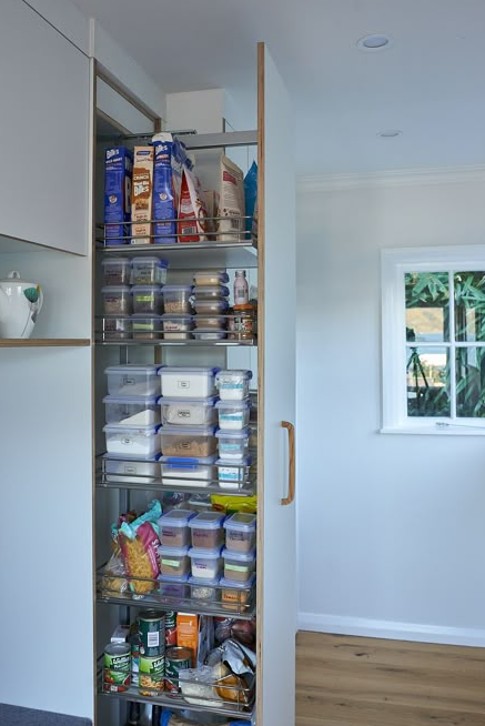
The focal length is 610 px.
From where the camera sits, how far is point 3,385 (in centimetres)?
181

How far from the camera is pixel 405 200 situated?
3.29m

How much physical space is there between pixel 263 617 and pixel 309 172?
2366 millimetres

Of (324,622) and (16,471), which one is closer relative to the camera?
(16,471)

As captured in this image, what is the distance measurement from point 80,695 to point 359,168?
2.65 m

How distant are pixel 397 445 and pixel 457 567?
0.70 metres

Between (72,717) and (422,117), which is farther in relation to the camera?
(422,117)

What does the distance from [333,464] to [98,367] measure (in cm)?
181

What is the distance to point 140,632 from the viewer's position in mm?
1859

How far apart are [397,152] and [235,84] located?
1104mm

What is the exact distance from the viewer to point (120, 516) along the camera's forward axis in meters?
1.97

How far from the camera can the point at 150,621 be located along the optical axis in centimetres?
185

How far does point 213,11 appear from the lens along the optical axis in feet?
5.49

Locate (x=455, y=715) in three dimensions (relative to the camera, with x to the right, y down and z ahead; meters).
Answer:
(0.90, 1.48, 2.61)

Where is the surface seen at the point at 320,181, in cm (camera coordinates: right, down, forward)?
(43, -100, 336)

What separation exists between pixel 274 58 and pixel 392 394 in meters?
1.91

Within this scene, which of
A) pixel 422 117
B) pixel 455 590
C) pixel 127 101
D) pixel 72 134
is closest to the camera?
pixel 72 134

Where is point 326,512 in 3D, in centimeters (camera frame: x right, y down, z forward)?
(47, 82, 340)

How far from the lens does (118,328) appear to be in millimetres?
1882

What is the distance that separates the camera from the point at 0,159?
4.46 ft

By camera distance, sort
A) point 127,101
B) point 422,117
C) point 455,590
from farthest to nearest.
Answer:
point 455,590 → point 422,117 → point 127,101

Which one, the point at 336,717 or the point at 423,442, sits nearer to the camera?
the point at 336,717

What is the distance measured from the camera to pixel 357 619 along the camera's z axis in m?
3.38
